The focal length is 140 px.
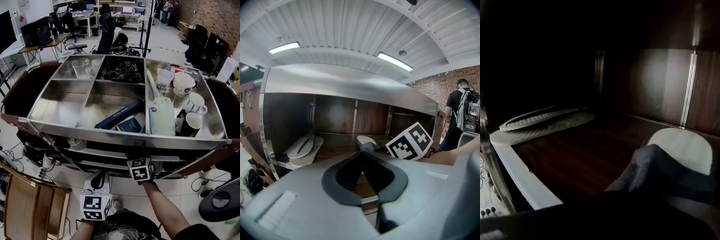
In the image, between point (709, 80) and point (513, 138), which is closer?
point (513, 138)

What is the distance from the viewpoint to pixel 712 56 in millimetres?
282

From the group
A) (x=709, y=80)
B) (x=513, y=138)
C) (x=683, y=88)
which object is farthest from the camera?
(x=683, y=88)

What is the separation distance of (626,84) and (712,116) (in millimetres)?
312

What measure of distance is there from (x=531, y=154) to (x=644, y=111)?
36.6cm

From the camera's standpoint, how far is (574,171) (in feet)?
0.650

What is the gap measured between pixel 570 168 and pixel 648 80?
0.367 m

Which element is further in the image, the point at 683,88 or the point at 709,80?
the point at 683,88

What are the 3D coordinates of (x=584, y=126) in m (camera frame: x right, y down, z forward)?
(-0.041, 0.017, 0.369)

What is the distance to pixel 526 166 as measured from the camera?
206 millimetres

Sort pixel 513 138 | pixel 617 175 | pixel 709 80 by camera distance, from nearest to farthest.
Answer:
pixel 617 175 → pixel 513 138 → pixel 709 80

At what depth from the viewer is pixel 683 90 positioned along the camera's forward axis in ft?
1.183

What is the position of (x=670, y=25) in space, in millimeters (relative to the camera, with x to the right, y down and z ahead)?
(198, -288, 343)

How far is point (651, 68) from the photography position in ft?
1.374

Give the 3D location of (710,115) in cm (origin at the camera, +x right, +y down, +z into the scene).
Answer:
(30.7, -1.4, 31.7)

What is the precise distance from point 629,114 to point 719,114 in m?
0.297

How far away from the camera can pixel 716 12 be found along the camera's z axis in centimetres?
24.3

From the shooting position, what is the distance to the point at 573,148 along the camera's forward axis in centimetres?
26.2

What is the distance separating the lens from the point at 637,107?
486 mm

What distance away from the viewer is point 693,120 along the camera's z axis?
1.170 ft

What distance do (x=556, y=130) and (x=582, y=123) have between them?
0.237 feet

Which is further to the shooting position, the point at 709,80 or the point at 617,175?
the point at 709,80

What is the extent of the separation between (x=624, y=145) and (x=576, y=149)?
9.2 cm
